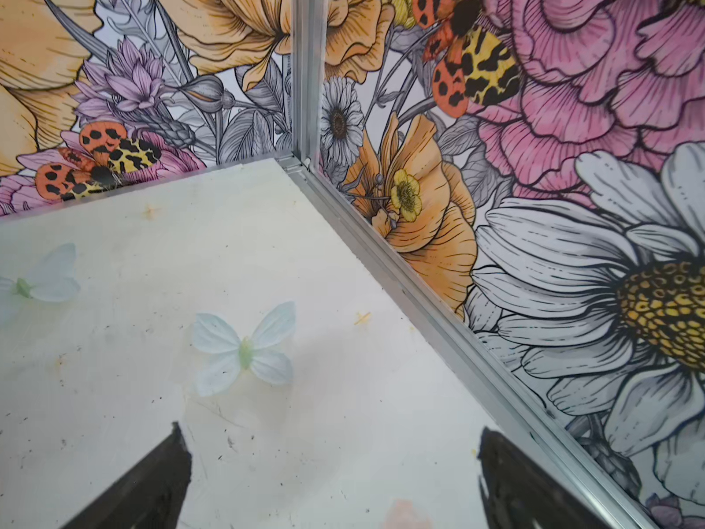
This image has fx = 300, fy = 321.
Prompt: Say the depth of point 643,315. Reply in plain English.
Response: Point 643,315 sits 24.4 cm from the camera.

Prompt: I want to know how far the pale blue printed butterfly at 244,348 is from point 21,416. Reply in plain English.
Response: The distance from the pale blue printed butterfly at 244,348 to point 21,416 is 17.4 cm.

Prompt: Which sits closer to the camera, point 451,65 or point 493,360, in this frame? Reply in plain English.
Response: The nearer to the camera, of point 451,65 and point 493,360, is point 451,65.

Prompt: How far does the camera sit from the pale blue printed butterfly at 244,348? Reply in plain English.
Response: Seen from the camera, the pale blue printed butterfly at 244,348 lies at a depth of 27.8 cm.

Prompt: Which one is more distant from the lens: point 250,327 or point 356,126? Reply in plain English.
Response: From the camera's viewpoint, the farther of point 250,327 and point 356,126 is point 356,126.

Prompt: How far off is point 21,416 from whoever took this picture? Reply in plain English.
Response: Point 21,416 is at a depth of 21.3 cm.

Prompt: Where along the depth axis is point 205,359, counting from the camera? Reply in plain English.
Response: From the lens, point 205,359 is about 26.5 cm away.

